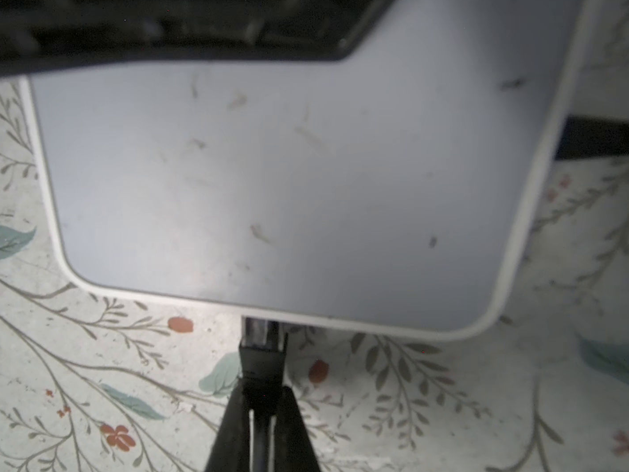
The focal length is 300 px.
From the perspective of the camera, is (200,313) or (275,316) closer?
(275,316)

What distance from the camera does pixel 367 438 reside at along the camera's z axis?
11.0 cm

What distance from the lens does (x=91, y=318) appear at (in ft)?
0.32

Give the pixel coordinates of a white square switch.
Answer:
(291, 180)

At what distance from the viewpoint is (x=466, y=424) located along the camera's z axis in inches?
4.20

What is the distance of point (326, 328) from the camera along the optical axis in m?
0.10

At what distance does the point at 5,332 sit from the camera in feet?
0.33

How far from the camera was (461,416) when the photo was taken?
106 mm

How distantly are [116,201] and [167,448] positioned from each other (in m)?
0.11

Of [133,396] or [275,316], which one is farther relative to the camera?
[133,396]

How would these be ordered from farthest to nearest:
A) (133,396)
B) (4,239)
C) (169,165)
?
(133,396), (4,239), (169,165)

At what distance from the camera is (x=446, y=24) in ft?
0.18

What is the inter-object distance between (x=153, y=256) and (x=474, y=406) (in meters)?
0.10

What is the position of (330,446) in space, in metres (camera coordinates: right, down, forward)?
(0.005, 0.072, 0.112)

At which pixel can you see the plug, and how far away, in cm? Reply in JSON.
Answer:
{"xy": [261, 355], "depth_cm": 7.9}

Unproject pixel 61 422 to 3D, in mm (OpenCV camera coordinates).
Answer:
(-112, 78, 116)

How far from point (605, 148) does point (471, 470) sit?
3.91 inches

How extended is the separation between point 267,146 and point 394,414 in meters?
0.09

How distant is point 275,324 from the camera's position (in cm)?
7.8
